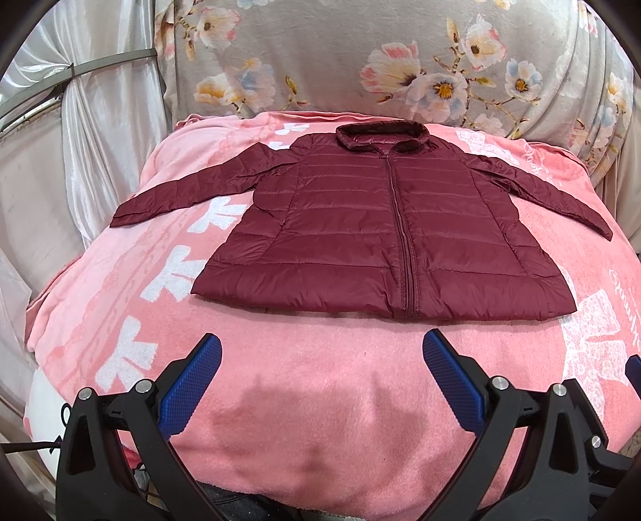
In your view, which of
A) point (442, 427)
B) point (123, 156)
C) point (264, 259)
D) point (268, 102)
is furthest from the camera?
point (268, 102)

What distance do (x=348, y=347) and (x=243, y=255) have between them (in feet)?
0.581

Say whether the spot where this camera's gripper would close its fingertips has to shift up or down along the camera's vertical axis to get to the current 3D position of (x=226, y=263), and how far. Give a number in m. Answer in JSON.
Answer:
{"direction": "up", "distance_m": 0.031}

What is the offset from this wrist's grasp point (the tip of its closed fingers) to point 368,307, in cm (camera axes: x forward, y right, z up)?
(10.5, 4.7, -1.1)

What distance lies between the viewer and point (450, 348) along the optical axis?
0.088m

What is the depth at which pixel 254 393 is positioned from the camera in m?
0.203

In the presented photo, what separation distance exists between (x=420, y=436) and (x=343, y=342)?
122 mm

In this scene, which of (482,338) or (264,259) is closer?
(482,338)

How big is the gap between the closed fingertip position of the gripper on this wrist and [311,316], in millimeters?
134

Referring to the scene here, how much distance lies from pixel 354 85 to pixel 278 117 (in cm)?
27.2

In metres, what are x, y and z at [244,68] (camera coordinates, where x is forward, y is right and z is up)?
(0.574, -0.237, 0.602)

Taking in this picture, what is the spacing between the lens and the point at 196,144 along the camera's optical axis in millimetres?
584

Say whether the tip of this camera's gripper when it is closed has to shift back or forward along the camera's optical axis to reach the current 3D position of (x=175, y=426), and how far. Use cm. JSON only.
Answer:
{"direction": "back", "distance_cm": 7.2}

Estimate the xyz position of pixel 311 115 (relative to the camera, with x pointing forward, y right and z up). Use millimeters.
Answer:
(701, -28, 468)

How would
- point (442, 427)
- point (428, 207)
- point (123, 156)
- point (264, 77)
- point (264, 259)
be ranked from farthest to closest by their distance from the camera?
point (264, 77)
point (123, 156)
point (428, 207)
point (264, 259)
point (442, 427)

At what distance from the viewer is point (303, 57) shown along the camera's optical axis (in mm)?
533

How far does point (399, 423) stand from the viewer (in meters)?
0.173

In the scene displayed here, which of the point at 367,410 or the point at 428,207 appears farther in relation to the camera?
the point at 428,207

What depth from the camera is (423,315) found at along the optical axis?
8.79 inches

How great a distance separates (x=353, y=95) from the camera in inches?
24.68

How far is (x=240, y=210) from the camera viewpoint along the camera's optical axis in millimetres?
427

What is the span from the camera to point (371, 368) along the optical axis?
0.214 meters

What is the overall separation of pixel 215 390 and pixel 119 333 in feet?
0.601

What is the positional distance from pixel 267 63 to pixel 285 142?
0.282 metres

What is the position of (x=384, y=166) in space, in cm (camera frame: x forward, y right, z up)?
(48.1, 13.4, 19.6)

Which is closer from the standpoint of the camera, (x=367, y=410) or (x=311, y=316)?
(x=367, y=410)

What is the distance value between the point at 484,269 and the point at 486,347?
0.094m
